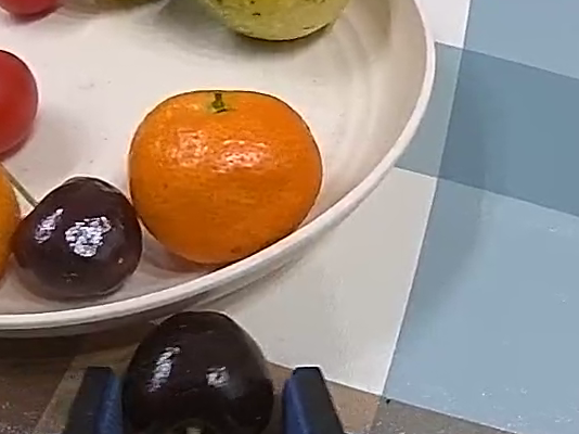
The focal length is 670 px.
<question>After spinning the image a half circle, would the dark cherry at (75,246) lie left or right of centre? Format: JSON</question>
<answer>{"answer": "right"}</answer>
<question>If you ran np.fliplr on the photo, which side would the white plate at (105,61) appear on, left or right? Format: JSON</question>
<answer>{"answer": "right"}</answer>
